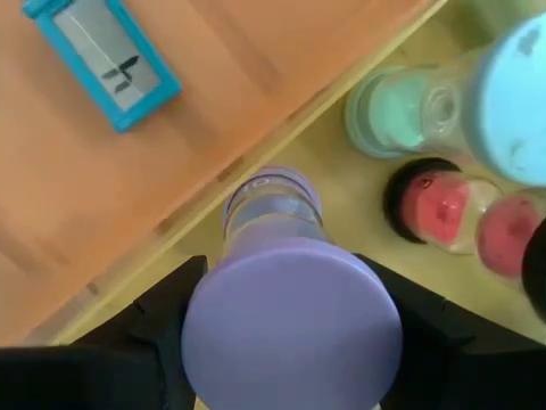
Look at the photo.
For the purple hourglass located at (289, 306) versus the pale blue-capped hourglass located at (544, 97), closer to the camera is the purple hourglass.
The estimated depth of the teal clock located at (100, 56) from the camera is 151 mm.
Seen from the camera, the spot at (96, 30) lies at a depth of 148 mm.
